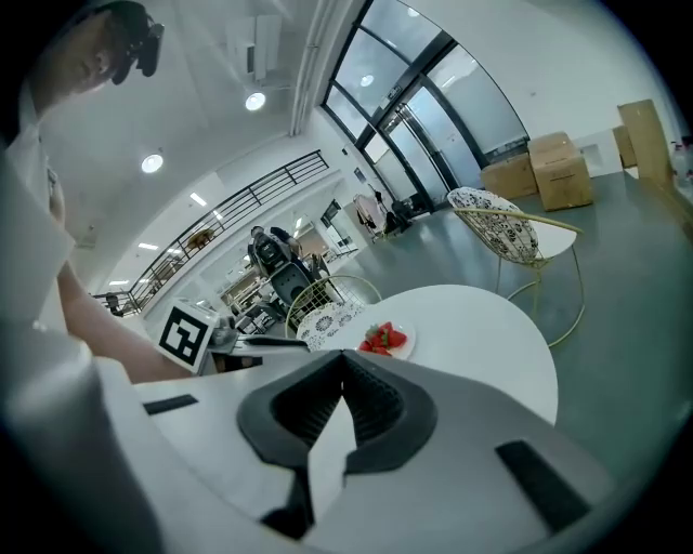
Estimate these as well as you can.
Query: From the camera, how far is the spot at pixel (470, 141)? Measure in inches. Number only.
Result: 77.9
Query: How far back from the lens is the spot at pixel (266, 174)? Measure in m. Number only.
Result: 4.208
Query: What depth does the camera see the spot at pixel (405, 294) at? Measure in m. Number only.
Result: 0.411
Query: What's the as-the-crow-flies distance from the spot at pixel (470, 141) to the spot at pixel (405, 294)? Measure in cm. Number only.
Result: 347.5
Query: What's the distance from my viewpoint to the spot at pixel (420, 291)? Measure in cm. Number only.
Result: 38.2
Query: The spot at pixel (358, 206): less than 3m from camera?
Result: No.
